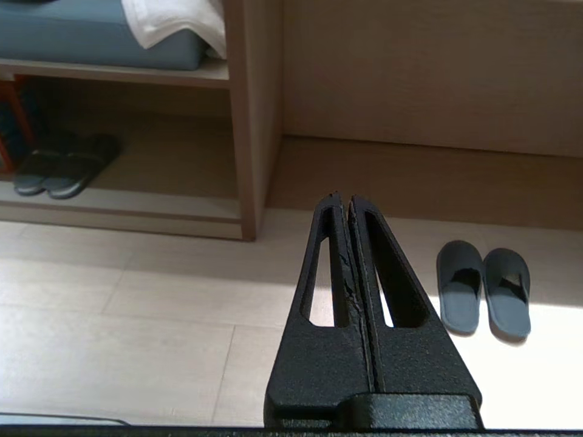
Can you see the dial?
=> no
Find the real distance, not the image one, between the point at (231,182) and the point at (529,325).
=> 0.801 m
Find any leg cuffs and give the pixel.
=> This photo doesn't show any leg cuffs.
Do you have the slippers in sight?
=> yes
